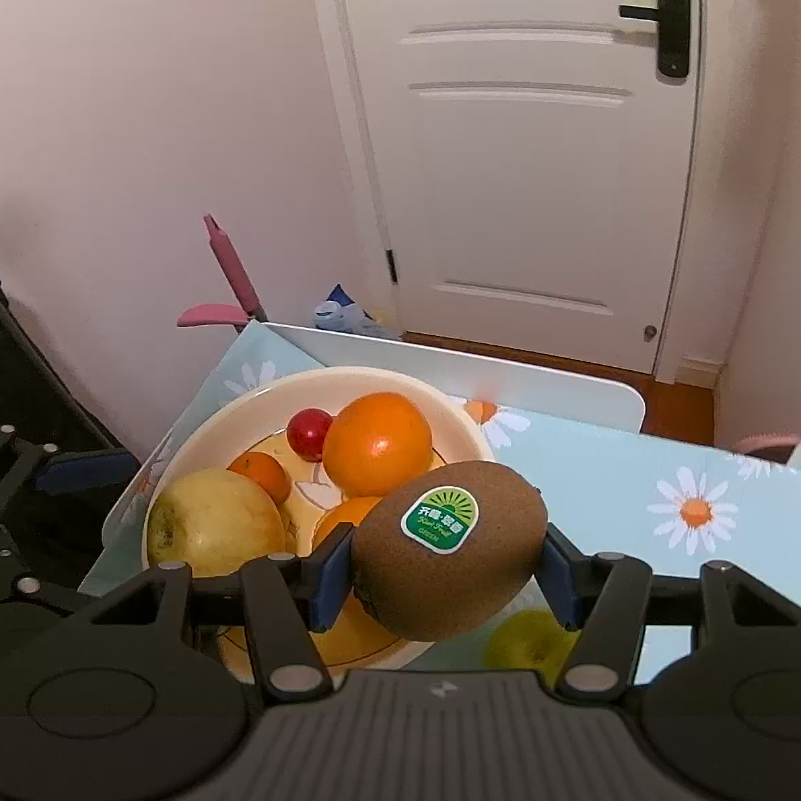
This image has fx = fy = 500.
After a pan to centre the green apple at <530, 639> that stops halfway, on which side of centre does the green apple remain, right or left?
Right.
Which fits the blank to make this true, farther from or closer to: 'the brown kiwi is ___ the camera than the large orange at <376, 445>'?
Closer to.
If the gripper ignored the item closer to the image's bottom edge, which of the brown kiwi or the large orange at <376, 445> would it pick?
The large orange.
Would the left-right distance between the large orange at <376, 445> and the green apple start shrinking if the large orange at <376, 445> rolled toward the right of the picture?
Yes.
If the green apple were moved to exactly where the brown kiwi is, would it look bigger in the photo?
Yes.
